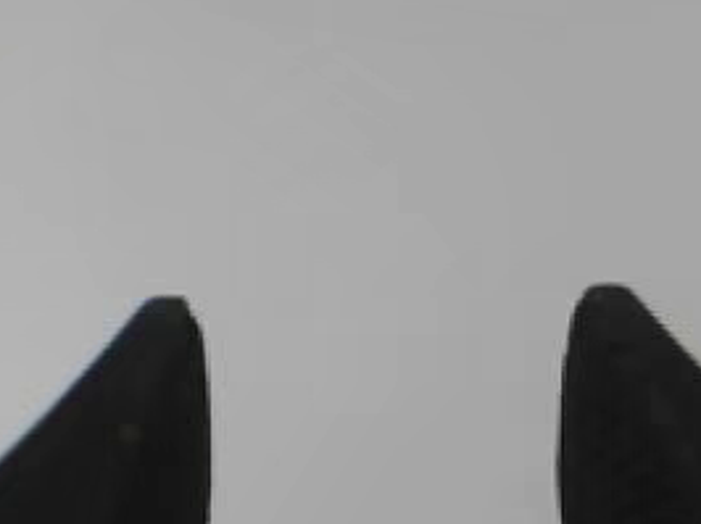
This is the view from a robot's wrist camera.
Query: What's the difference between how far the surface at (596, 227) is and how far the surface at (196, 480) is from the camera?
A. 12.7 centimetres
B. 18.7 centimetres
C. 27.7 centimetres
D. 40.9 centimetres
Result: C
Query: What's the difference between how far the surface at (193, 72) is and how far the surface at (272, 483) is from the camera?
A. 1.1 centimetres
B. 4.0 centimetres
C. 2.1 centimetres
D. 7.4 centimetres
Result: D
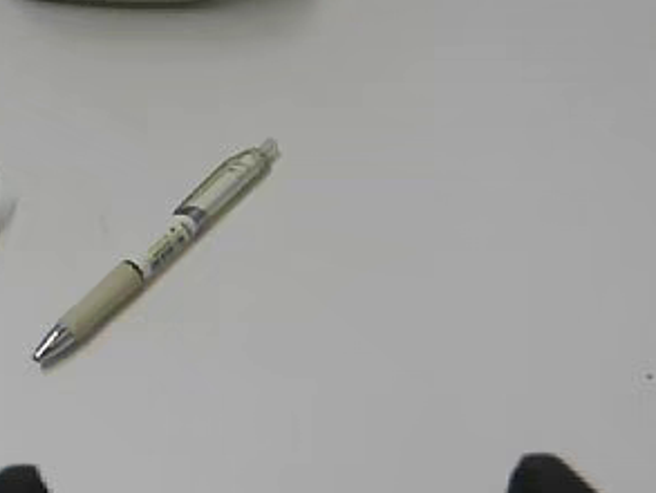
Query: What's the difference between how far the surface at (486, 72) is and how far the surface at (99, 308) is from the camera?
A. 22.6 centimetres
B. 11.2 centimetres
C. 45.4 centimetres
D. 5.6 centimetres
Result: B
